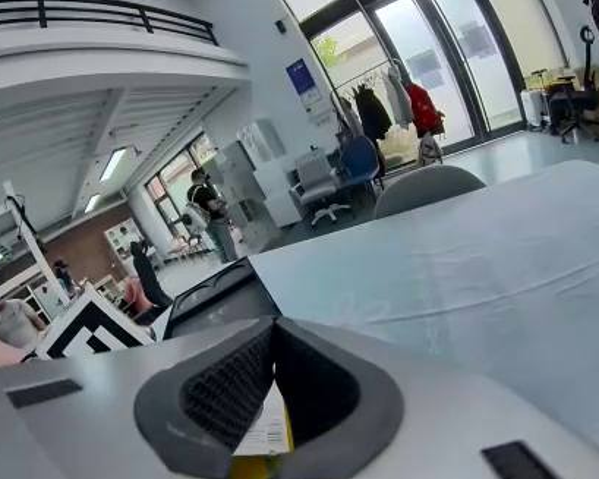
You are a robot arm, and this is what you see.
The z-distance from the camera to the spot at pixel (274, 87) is 2.8m.
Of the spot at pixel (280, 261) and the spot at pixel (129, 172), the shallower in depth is the spot at pixel (280, 261).
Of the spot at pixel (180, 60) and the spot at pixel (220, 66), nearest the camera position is the spot at pixel (180, 60).
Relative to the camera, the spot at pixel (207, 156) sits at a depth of 4.1m.
